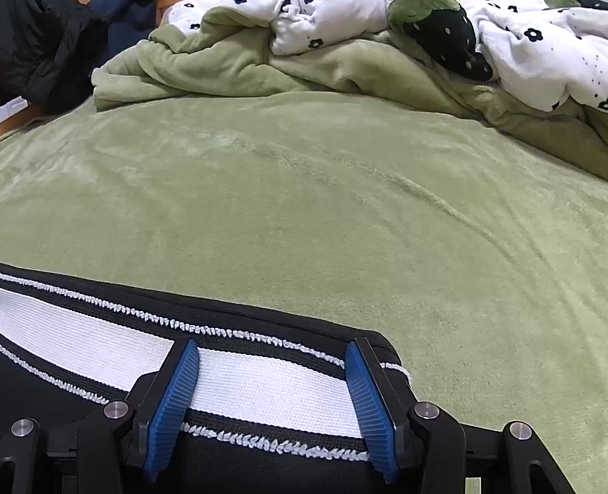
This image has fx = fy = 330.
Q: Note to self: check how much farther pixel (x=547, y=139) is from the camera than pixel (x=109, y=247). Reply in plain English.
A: Pixel (x=547, y=139) is 156 millimetres farther back.
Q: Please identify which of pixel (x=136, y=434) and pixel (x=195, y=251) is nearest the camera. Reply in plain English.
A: Pretty sure it's pixel (x=136, y=434).
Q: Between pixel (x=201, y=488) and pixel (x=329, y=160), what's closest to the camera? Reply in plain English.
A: Pixel (x=201, y=488), I think.
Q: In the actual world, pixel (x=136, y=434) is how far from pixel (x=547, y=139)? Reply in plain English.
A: I get 559 millimetres.
